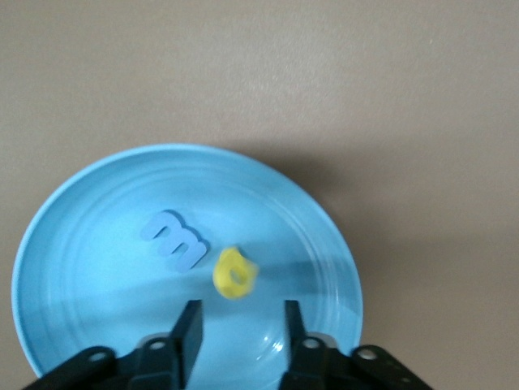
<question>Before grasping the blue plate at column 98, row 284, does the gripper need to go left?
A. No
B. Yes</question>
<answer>B</answer>
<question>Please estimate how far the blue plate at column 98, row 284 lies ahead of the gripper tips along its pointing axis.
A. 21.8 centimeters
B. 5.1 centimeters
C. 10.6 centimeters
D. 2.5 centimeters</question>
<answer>D</answer>
